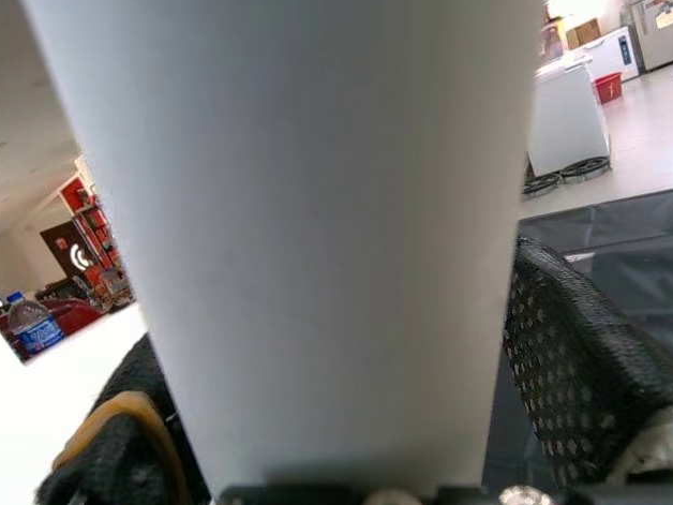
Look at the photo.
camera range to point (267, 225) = 4.7 centimetres.
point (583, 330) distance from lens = 6.0 centimetres.
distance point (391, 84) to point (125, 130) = 2.8 centimetres.
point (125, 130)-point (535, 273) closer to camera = Point (125, 130).
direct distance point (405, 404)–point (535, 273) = 3.1 centimetres.
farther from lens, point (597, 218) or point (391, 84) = Point (597, 218).
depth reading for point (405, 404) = 6.0 centimetres.
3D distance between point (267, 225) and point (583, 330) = 4.7 centimetres.
